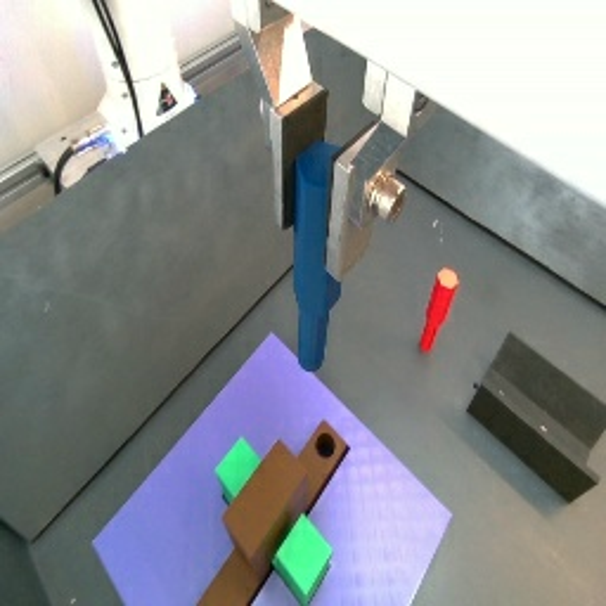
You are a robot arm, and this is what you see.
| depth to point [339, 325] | 19.8 inches |
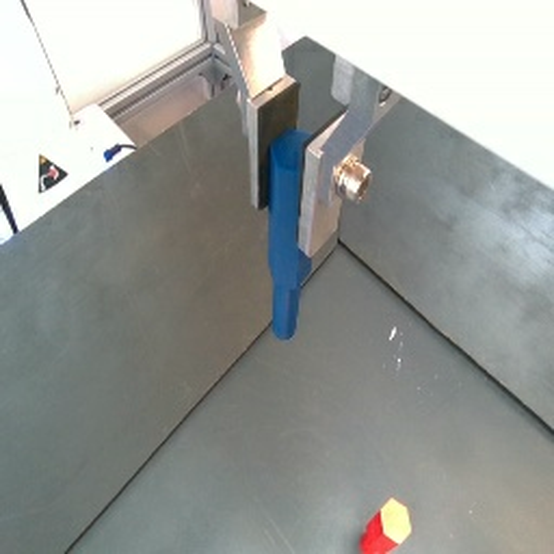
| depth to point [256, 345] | 16.6 inches |
